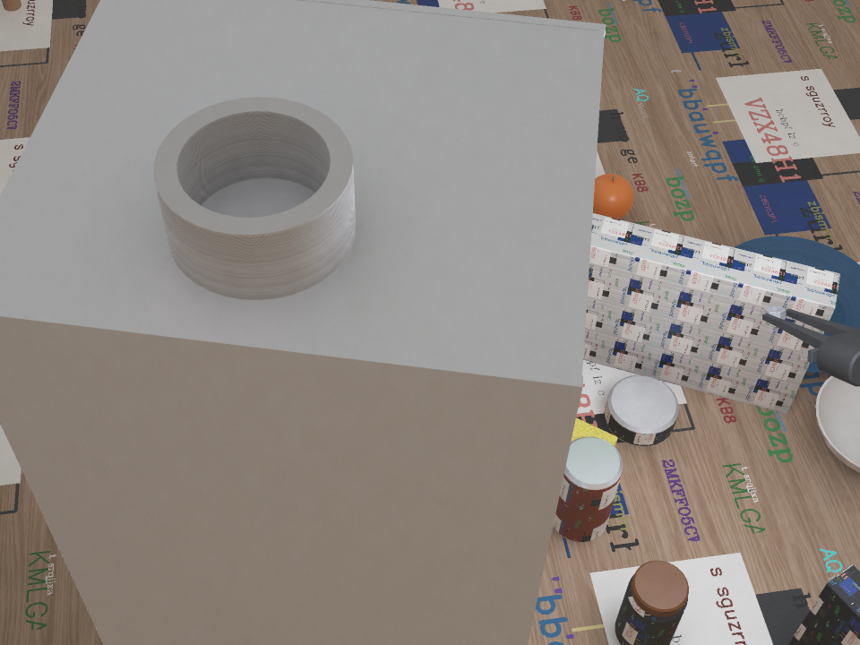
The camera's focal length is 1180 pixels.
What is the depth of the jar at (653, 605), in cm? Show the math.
Actual span ≈ 5.9 cm
Edges: (624, 596), (681, 615)
Span in pixels = √((681 - 624)² + (615 - 596)²) = 60 px
Depth = focal length · actual span / span in pixels = 1180 · 5.9 / 60 = 116.0 cm
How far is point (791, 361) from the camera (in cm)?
136.1
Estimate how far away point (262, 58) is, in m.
0.710
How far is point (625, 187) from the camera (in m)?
1.595
